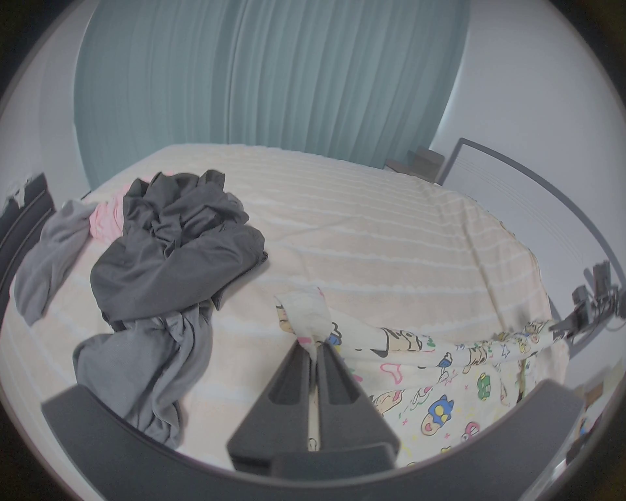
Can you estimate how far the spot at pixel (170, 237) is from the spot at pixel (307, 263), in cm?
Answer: 20.8 cm
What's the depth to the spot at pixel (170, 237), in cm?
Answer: 17.7 cm
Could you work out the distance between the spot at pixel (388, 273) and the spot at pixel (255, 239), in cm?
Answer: 24.0 cm
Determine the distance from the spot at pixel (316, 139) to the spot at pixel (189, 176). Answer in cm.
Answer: 115.2 cm
